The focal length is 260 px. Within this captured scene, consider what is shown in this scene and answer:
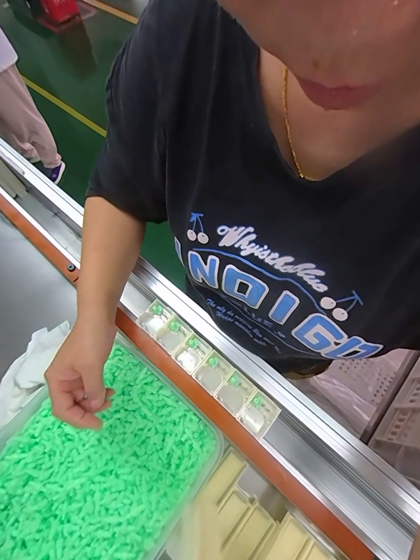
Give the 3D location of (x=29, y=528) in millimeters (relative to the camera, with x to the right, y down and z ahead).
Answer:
(-228, 313, 333)

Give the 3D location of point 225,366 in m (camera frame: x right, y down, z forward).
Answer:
(0.019, 0.110, 0.335)

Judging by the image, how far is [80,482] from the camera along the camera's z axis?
35.1 cm

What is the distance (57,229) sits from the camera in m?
0.642

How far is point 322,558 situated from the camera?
1.083 ft

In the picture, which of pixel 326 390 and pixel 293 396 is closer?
pixel 293 396

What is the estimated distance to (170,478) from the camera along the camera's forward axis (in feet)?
1.197

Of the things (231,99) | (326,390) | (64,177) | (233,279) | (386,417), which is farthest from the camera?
(64,177)

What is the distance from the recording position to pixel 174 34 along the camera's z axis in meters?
0.186

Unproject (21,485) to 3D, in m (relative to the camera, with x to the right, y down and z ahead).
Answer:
(-0.248, 0.272, 0.349)

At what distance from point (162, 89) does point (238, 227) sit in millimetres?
124

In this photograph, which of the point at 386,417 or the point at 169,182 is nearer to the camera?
the point at 169,182

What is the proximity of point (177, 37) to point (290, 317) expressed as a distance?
0.239 metres

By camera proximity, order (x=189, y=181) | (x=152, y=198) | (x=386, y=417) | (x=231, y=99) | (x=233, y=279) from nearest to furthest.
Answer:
1. (x=231, y=99)
2. (x=189, y=181)
3. (x=233, y=279)
4. (x=152, y=198)
5. (x=386, y=417)

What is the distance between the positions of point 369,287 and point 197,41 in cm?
21.2

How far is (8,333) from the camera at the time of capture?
682 mm

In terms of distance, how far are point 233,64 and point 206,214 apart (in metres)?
0.111

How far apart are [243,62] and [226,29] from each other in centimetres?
2.1

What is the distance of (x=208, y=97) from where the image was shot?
19.4 centimetres

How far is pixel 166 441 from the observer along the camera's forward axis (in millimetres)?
375

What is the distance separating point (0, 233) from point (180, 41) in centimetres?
84.3

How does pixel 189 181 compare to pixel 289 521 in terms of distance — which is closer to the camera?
pixel 189 181

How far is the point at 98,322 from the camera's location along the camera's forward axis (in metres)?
0.292
